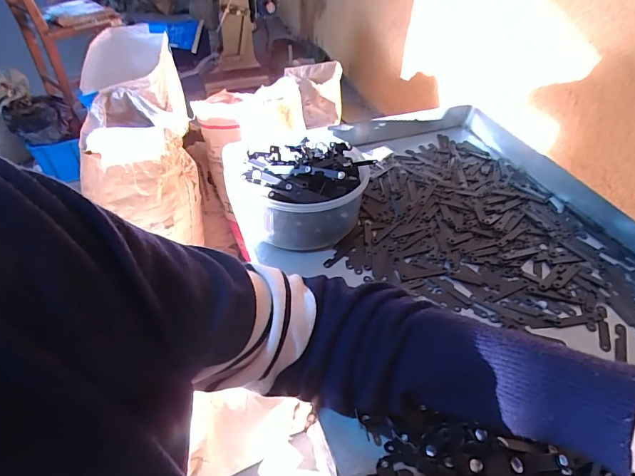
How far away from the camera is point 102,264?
0.600ft

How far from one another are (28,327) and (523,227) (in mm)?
488

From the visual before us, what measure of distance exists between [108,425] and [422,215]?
0.397 metres

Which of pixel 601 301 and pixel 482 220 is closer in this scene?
pixel 601 301

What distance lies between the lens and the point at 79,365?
0.170 m

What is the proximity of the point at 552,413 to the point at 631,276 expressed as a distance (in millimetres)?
317

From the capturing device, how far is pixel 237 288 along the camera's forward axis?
0.809 ft

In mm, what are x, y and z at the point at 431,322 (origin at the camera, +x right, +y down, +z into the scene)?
(72, 53, 254)

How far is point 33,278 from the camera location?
6.34 inches

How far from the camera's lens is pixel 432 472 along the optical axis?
275 millimetres

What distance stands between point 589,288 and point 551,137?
127.2 centimetres

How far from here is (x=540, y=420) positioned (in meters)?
0.210

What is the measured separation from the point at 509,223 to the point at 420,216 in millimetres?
106

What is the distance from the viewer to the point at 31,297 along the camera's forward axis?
159 mm

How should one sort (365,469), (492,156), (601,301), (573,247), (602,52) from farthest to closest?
(602,52), (492,156), (573,247), (601,301), (365,469)

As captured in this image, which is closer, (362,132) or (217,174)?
(362,132)

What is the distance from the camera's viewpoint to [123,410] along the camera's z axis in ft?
0.621

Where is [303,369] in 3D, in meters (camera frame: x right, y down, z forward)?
(-0.010, 0.095, 0.289)

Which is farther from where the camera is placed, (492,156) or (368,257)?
(492,156)

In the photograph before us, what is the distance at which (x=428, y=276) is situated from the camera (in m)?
0.420

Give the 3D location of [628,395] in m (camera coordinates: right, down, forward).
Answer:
(0.142, 0.072, 0.185)

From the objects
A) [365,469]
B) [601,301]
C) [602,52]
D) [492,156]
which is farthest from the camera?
[602,52]

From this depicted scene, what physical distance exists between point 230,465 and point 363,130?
2.918 feet
